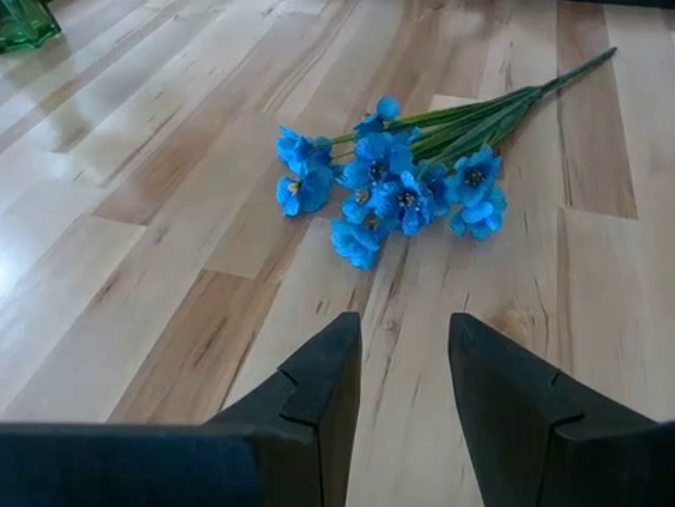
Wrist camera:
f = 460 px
(1) What distance is there between pixel (252, 164) and pixel (589, 366) in cm?
Solution: 21.9 cm
(2) Would you say pixel (191, 283) sits under 10 cm away from the camera?
Solution: nope
(3) How far is pixel (335, 440) located from pixel (162, 116) in cm?
Solution: 31.9 cm
(4) From the camera's point of view, is pixel (162, 116) more than 16 cm away?
Solution: yep
(5) For my depth test, please say which of pixel (335, 440) and pixel (589, 366) is the farther object.
Solution: pixel (589, 366)
(6) Nearer to camera: pixel (283, 66), or pixel (252, 164)?
Solution: pixel (252, 164)
(7) How much distance separates the camera from pixel (656, 147) in cm?
Solution: 28.0 cm
